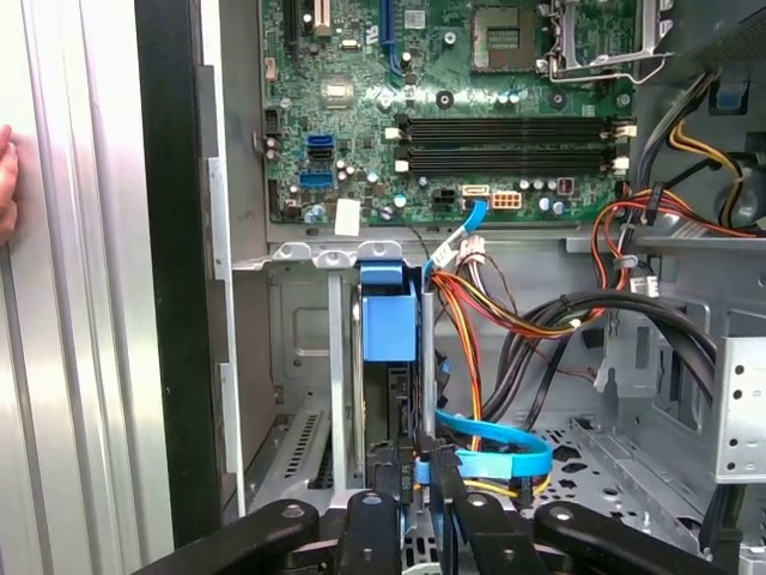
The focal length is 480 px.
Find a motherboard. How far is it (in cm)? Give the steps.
Position in the image: (413, 108)
Edge pixels: (265, 112), (630, 112)
Span in pixels = 630 − 265 = 365 px
Actual span ≈ 25.0 cm
Depth = focal length × actual span ÷ span in pixels = 480 × 25.0 ÷ 365 = 32.9 cm
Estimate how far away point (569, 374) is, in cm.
35.9
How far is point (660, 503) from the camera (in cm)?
25.0
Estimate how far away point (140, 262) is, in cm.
35.4
